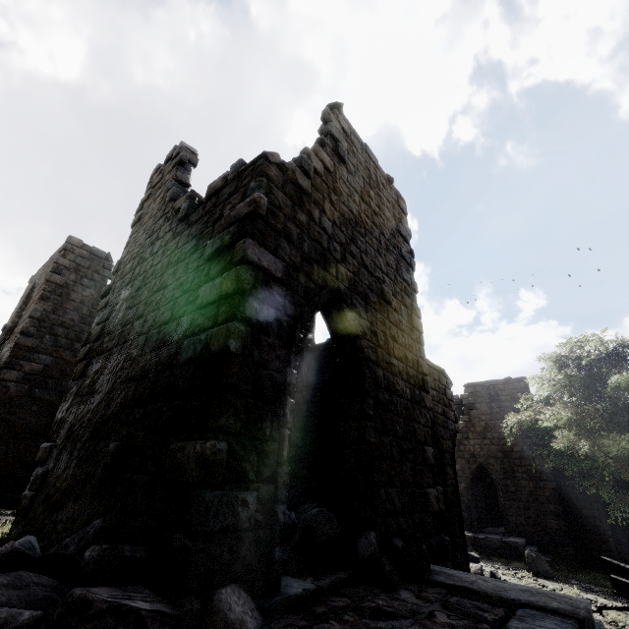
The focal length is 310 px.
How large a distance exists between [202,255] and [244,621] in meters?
4.43

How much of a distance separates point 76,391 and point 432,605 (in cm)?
712

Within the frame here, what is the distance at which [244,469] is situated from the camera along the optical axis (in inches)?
128

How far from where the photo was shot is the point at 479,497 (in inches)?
864

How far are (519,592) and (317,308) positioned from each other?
4.40 meters

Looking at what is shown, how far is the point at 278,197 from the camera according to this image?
5000 millimetres

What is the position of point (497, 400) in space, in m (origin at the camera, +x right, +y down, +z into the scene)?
(13.39, 6.28, 22.97)

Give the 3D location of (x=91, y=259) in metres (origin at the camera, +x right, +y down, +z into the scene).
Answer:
(-10.36, -2.54, 14.63)

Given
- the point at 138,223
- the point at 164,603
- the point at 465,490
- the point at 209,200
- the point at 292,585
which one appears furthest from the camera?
the point at 465,490

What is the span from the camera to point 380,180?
30.7ft

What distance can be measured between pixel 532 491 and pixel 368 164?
2264 centimetres

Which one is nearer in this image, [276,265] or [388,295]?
[276,265]

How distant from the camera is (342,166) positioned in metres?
7.35

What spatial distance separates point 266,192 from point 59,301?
43.2ft

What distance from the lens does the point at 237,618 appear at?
8.43ft

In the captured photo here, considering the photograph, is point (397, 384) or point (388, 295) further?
point (388, 295)

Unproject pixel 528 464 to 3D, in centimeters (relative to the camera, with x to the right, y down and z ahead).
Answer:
(1398, 980, 2056)

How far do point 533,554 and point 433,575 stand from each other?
14319mm

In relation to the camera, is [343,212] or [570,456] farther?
[570,456]

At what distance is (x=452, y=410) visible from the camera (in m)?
12.5

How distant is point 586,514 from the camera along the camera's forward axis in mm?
18984

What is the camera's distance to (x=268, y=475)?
3.48 m

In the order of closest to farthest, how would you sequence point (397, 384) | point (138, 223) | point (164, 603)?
point (164, 603) → point (397, 384) → point (138, 223)
